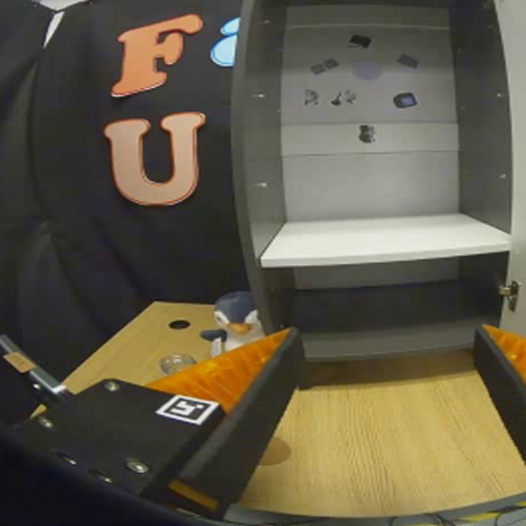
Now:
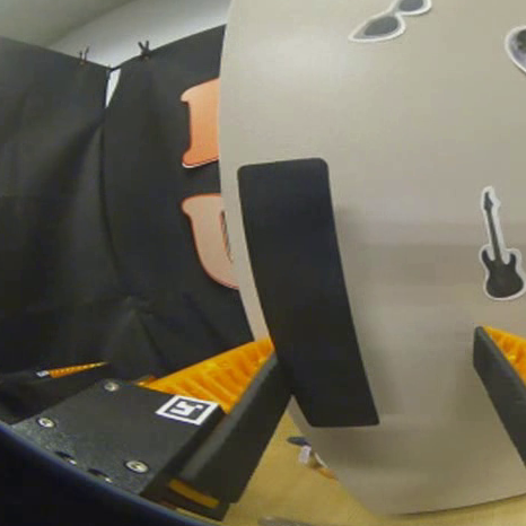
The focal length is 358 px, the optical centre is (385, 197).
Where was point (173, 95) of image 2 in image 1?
[111, 36]
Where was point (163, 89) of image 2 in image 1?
[101, 30]
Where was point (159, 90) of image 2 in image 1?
[98, 31]
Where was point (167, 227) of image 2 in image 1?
[87, 151]
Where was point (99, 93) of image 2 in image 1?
[42, 32]
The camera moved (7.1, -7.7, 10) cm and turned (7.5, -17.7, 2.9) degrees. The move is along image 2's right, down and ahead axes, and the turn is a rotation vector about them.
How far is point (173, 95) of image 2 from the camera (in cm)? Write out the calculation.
In image 1: (111, 36)
Lens distortion: too large to triangulate
Estimated depth ≈ 88.1 cm
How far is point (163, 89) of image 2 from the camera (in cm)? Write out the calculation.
In image 1: (101, 30)
Lens distortion: too large to triangulate
Estimated depth ≈ 87.9 cm
